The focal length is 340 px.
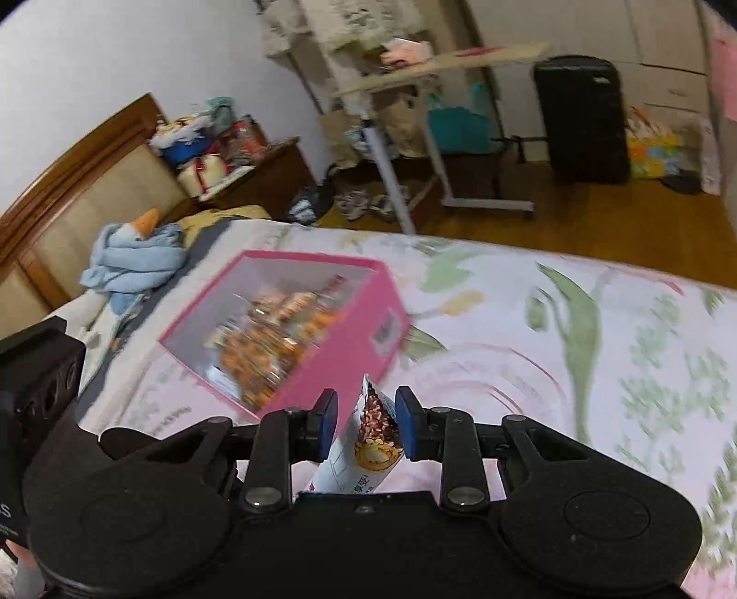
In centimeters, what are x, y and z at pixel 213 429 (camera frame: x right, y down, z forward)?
(-4.0, 2.9, 8.1)

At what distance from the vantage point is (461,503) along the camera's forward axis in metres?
0.055

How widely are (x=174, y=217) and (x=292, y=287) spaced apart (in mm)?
1001

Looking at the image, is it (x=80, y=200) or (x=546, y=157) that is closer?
(x=80, y=200)

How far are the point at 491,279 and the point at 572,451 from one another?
35.7 cm

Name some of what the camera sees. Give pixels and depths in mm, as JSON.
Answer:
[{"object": "floral bedspread", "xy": [599, 360], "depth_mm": 267}]

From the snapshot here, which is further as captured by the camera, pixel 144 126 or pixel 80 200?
pixel 144 126

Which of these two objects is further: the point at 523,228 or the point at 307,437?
the point at 523,228

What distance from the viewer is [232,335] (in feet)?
1.296

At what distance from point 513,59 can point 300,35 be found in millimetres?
1253

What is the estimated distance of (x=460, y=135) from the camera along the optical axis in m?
1.257

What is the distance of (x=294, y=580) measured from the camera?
3.7 cm

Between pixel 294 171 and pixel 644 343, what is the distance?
133.2 centimetres

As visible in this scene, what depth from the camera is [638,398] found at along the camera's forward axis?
0.728 ft

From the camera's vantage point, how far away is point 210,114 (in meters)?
1.149

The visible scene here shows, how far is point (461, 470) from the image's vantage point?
6.6 cm

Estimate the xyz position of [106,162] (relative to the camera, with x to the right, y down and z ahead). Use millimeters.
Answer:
(-1021, -623, 960)

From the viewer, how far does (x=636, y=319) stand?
0.895ft
